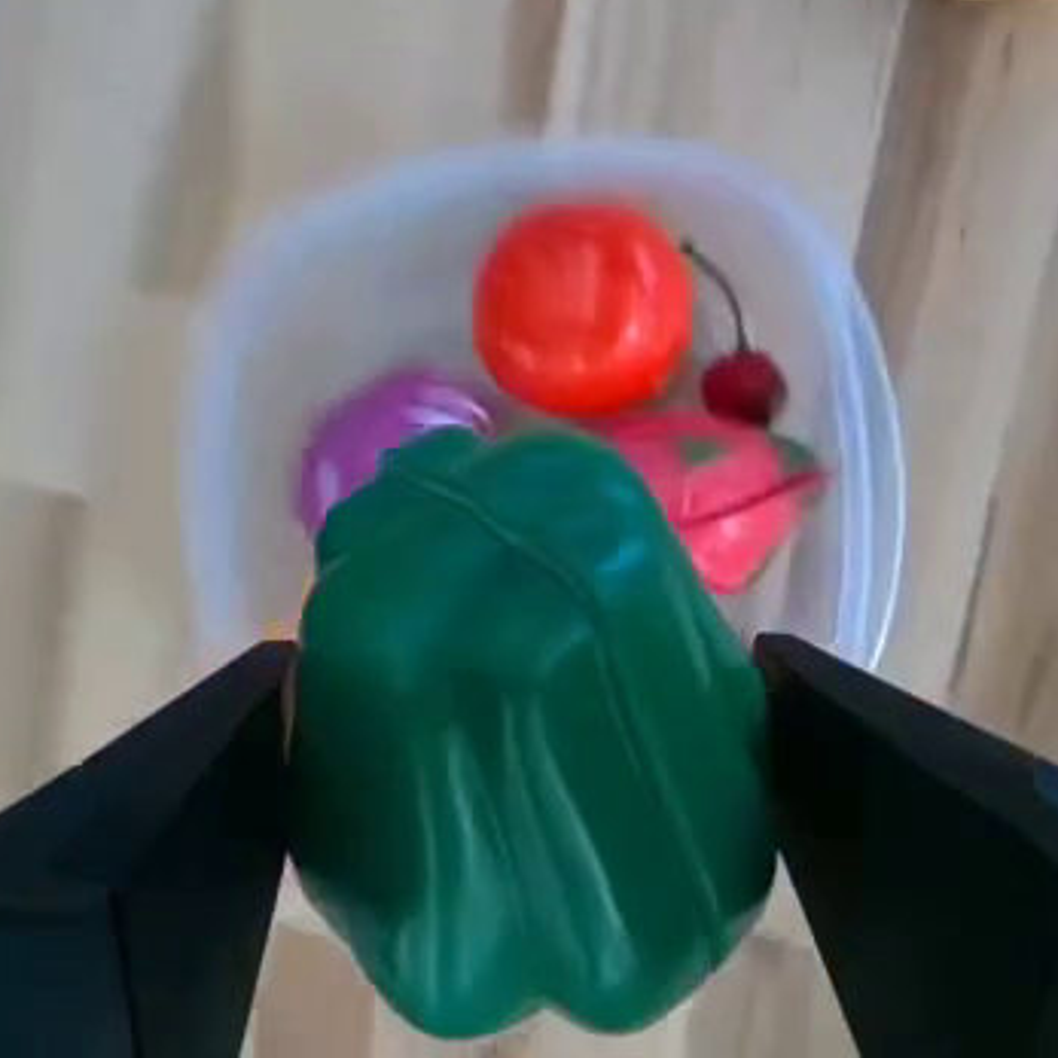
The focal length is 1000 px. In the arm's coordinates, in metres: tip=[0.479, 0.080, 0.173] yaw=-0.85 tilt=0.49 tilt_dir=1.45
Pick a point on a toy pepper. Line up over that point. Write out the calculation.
Toy pepper: at (529, 812)
Where the gripper would land: (538, 681)
Error right in the image ≈ 0.006 m
Error up in the image ≈ -0.007 m
Image right, in the arm's axes = (cos(yaw), sin(yaw)) = (cos(-0.85), sin(-0.85)) = (0.660, -0.751)
Image up, in the arm's axes = (-sin(yaw), cos(yaw)) = (0.751, 0.660)
Move = error right × image right + error up × image up = 0.006 × (0.660, -0.751) + (-0.007) × (0.751, 0.660) = (-0.001, -0.009) m
Goal = tip + move = (0.479, 0.080) + (-0.001, -0.009) = (0.478, 0.071) m
Length of the move = √((-0.001)² + (-0.009)²) = 0.009 m
Lined up to begin with (within 0.02 m)? 0.009 < 0.02, so yes
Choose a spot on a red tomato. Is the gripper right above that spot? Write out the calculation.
Red tomato: at (583, 315)
Where the gripper would land: (538, 681)
Error right in the image ≈ -0.020 m, ignoring height (the point only appears right of the landing spot because of the viewpoint)
Error up in the image ≈ 0.064 m
Image right, in the arm's axes = (cos(yaw), sin(yaw)) = (cos(-0.85), sin(-0.85)) = (0.660, -0.751)
Image up, in the arm's axes = (-sin(yaw), cos(yaw)) = (0.751, 0.660)
Move = error right × image right + error up × image up = -0.020 × (0.660, -0.751) + 0.064 × (0.751, 0.660) = (0.035, 0.057) m
Goal = tip + move = (0.479, 0.080) + (0.035, 0.057) = (0.514, 0.137) m
Length of the move = √(0.035² + 0.057²) = 0.067 m
Lined up (within 0.02 m)? 0.067 ≥ 0.02, so no
